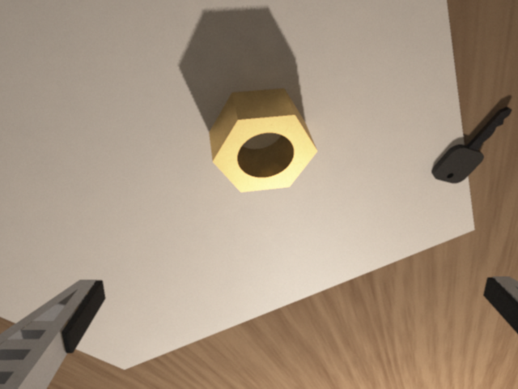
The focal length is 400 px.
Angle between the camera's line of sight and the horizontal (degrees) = 44
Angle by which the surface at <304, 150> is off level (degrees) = 0
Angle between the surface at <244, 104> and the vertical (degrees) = 0
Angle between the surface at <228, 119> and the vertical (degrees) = 0
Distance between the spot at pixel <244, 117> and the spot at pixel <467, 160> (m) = 0.13
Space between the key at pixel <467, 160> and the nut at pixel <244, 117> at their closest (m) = 0.08
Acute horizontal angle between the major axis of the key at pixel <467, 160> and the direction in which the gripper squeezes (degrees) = 67
